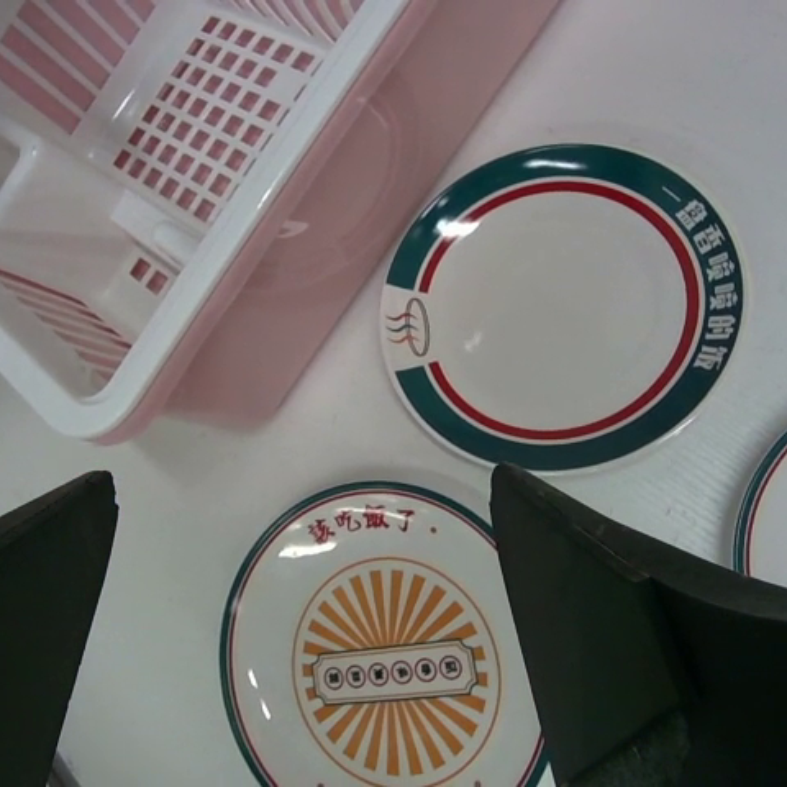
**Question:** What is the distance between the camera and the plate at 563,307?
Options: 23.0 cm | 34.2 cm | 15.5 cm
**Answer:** 34.2 cm

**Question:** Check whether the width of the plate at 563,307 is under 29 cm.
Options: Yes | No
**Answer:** Yes

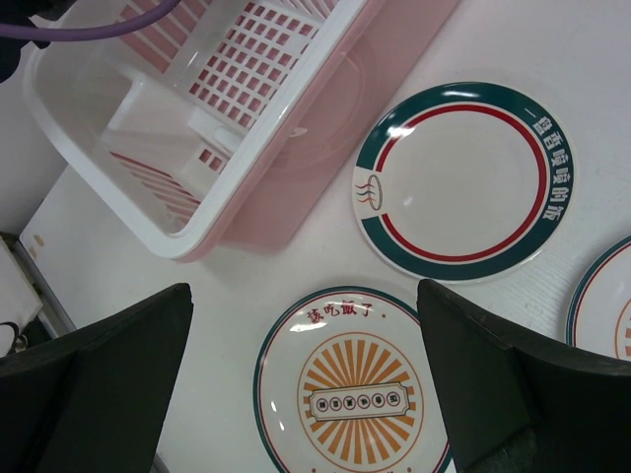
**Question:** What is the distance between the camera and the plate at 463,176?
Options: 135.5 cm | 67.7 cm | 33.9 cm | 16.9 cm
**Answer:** 33.9 cm

